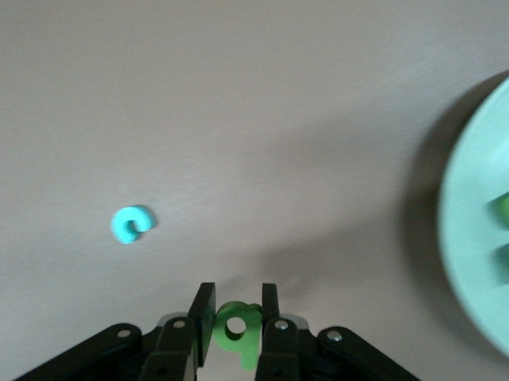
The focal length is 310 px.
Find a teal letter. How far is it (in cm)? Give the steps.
Pixel: (129, 225)
Edges: (114, 235), (149, 209)
Size in the image = √((149 - 114)² + (235 - 209)²) = 44 px
Physical size ≈ 2.8 cm
Distance = focal length × physical size / size in the image = 310 × 2.8 / 44 = 19.7 cm
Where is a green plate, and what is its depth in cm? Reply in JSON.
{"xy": [469, 239], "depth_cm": 18.3}
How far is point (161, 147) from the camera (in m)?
0.205
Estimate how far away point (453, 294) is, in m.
0.195
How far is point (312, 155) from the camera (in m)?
0.198
